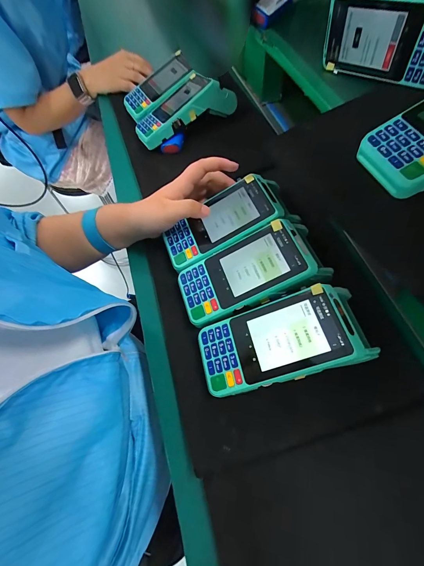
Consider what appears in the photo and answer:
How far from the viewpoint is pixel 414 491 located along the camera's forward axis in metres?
0.243

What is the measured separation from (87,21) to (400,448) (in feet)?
3.808

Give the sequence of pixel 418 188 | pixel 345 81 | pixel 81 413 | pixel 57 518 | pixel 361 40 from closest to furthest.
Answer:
pixel 57 518 < pixel 81 413 < pixel 418 188 < pixel 361 40 < pixel 345 81

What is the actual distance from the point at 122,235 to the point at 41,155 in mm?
567

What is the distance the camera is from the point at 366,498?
25.0 cm

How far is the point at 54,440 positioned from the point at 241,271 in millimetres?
216

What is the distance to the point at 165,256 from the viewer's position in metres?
0.358

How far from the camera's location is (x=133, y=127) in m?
0.480

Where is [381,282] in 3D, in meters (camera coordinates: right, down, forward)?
(0.200, 0.000, 0.312)

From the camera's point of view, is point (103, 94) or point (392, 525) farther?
point (103, 94)

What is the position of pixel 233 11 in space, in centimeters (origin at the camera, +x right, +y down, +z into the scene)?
(4.0, -50.8, 49.4)

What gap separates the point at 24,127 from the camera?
0.636 meters

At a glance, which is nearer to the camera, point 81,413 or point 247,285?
point 81,413

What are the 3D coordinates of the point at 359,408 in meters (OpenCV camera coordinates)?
(0.145, 0.124, 0.260)

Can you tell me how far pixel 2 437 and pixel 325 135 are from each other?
1.226ft

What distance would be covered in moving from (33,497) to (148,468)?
0.180 m

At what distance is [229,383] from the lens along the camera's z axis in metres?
0.256

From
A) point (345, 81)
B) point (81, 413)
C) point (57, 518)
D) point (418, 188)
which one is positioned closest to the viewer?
point (57, 518)

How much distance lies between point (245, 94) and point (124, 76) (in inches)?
9.64

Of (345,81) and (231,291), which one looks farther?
(345,81)

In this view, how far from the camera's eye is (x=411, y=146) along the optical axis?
0.226 meters

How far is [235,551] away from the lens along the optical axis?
0.243 meters

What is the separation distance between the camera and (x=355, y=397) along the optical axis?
26.4 cm
